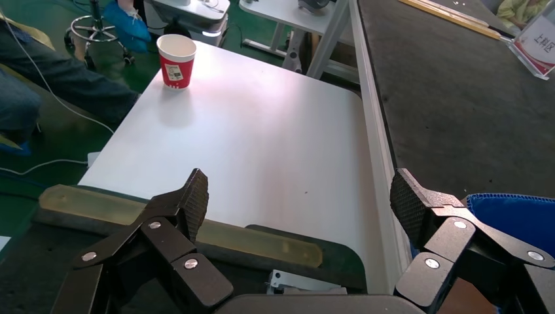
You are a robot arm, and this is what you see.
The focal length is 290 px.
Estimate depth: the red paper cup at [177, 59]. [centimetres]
64.1 centimetres or so.
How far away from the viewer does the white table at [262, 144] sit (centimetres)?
Estimated at 68.9 centimetres.
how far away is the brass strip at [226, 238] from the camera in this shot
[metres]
It's 0.459 metres away.
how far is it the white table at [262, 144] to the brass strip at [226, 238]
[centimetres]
I'd say 28.6 centimetres.
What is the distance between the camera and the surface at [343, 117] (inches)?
Depth: 33.0 inches.
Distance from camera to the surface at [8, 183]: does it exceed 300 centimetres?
no
